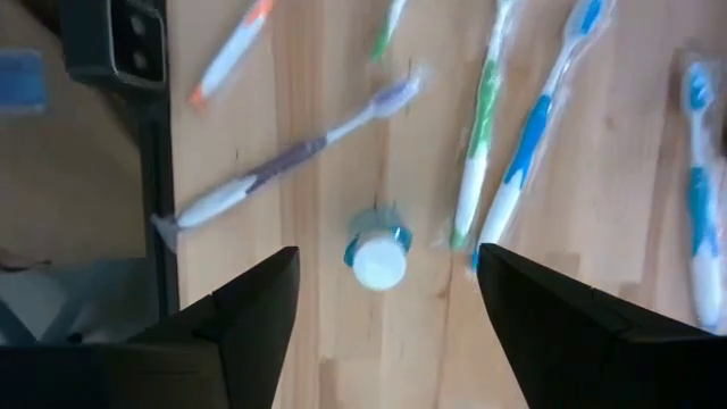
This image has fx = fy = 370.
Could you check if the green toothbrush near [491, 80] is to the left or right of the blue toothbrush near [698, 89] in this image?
left
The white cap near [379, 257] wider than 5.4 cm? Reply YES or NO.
NO
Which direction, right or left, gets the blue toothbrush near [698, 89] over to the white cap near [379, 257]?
left
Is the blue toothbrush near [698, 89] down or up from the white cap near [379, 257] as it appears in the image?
up
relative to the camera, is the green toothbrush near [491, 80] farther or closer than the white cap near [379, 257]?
farther
